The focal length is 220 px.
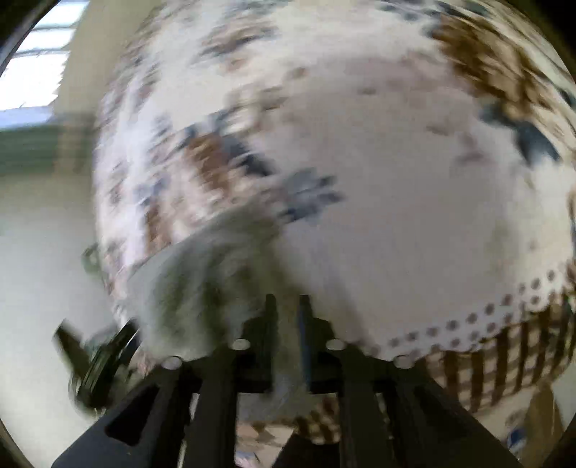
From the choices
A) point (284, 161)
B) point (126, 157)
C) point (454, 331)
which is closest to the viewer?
point (454, 331)

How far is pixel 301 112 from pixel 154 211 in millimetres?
381

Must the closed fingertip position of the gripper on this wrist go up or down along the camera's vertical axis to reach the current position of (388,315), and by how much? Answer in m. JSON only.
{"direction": "down", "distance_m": 0.034}

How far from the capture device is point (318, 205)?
0.22 metres

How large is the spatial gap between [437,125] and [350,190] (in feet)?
0.37

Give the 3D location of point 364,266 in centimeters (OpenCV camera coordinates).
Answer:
(7.5, 2.3, 20.4)

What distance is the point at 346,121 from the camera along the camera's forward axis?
0.20 metres

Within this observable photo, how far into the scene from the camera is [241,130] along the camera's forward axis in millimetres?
272

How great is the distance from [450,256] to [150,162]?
585 millimetres

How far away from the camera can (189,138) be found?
34.0 centimetres

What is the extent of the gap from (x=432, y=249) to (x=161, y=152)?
0.51m

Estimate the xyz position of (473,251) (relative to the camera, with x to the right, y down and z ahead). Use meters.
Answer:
(0.166, 0.007, 0.144)

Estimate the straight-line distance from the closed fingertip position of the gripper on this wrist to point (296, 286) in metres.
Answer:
0.12

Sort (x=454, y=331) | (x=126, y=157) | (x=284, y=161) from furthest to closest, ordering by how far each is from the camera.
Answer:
(x=126, y=157) > (x=284, y=161) > (x=454, y=331)

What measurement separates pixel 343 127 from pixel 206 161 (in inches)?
8.59

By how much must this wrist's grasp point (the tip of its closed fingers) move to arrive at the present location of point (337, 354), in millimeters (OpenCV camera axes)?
(18, 5, -55)

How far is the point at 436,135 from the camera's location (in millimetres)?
151

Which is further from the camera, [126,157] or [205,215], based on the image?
[126,157]

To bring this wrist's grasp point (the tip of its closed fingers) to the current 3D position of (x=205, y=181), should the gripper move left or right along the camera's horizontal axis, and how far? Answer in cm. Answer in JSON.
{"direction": "left", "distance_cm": 12.9}

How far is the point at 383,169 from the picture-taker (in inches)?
7.25

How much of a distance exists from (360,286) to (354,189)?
0.312ft

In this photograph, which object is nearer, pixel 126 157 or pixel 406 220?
pixel 406 220

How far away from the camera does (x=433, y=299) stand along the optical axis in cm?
16.8

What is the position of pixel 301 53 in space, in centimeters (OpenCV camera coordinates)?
(1.8, -25.0, 21.1)

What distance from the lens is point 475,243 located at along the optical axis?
14.4cm

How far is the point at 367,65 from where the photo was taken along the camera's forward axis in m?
0.17
